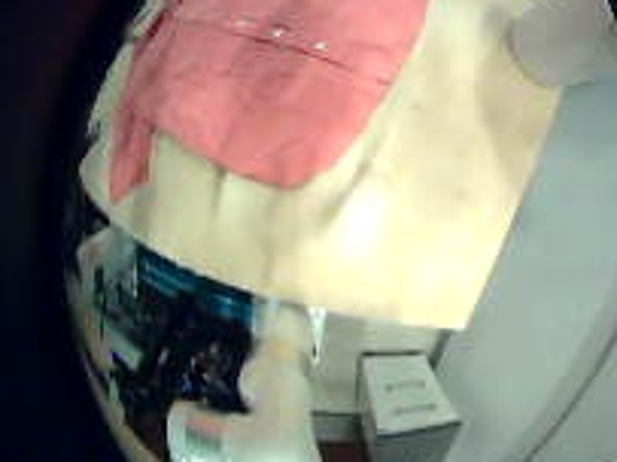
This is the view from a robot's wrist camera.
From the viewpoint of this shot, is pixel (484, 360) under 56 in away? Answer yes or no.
yes
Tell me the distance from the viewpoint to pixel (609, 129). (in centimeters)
Around 26.2 cm.
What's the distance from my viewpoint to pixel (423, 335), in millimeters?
Estimated at 1206 mm.
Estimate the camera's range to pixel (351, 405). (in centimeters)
Estimated at 144.3 cm.
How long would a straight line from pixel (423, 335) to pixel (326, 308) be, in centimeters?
My estimate is 112.6 cm.
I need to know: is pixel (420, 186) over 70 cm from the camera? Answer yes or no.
no
